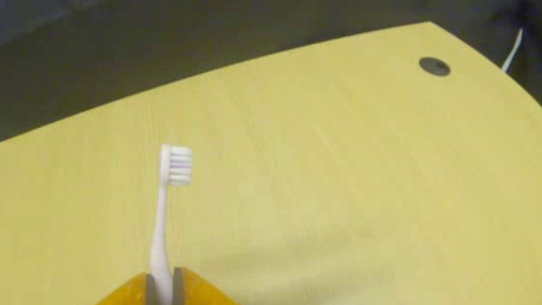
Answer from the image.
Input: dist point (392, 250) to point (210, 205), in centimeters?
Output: 19.4 centimeters
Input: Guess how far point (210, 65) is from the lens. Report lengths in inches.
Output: 20.5 inches
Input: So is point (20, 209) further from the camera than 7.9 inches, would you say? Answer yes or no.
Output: yes
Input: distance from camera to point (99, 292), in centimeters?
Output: 25.8 centimeters
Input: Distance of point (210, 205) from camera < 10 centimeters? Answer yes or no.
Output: no
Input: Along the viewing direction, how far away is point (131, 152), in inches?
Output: 16.2 inches
